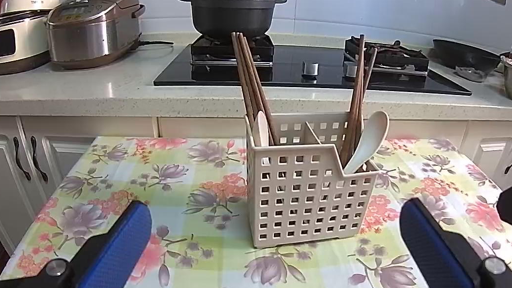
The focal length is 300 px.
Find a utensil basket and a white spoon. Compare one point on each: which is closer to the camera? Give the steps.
Utensil basket: pixel (300, 195), depth ≈ 32.4 cm
White spoon: pixel (376, 126), depth ≈ 35.8 cm
Compare the depths: 32.4 < 35.8
Closer to the camera: utensil basket
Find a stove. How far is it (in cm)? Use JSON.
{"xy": [207, 61], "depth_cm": 74.6}
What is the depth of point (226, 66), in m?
0.75
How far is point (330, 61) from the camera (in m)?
0.86
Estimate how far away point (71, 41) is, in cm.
66.7
